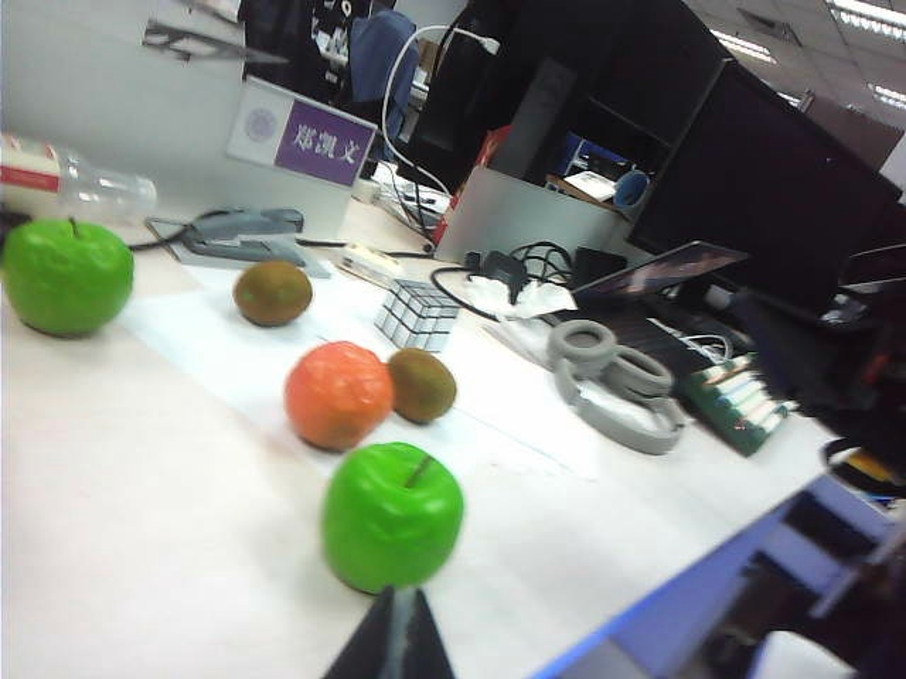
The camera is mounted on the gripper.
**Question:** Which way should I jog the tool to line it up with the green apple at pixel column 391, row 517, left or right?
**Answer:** left

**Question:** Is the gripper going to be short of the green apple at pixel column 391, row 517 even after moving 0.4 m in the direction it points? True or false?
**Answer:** false

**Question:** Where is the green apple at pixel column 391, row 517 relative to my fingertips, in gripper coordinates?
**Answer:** 0.031 m to the left, 0.163 m down, 0.183 m forward

